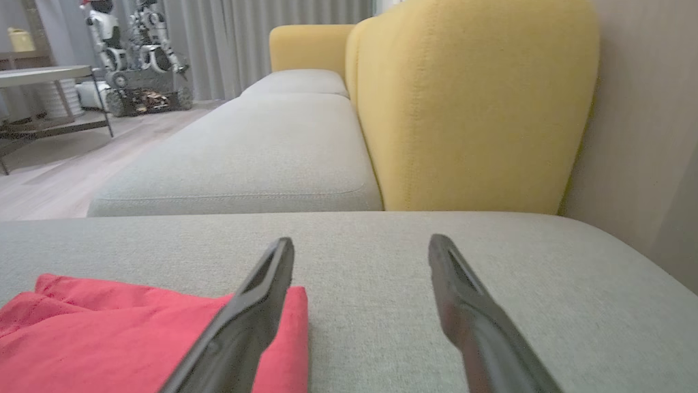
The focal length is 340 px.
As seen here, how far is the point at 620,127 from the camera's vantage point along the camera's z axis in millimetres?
491

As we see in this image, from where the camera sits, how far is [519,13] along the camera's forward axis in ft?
1.537

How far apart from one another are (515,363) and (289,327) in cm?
18.4

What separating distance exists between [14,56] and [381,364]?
336.4 centimetres

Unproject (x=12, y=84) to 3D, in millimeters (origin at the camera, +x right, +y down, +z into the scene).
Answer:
(-1699, -569, 1699)

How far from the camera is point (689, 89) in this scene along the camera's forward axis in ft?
1.289

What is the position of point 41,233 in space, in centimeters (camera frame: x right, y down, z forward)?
(-38.5, 4.6, 41.6)

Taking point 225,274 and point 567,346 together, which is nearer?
point 567,346

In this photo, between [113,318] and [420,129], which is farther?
[420,129]

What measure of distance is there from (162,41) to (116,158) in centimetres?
167.5

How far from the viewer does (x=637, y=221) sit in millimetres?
462

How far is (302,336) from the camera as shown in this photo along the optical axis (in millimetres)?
221

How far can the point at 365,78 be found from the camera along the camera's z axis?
1080mm

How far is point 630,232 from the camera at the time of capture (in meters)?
0.472

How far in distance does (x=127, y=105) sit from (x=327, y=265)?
332.9 centimetres

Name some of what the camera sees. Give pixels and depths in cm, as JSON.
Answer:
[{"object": "folded garment", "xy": [89, 349], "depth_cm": 19.3}, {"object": "table", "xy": [1, 77], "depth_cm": 170.7}]

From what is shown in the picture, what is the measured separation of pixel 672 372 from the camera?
0.728 ft

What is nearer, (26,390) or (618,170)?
(26,390)
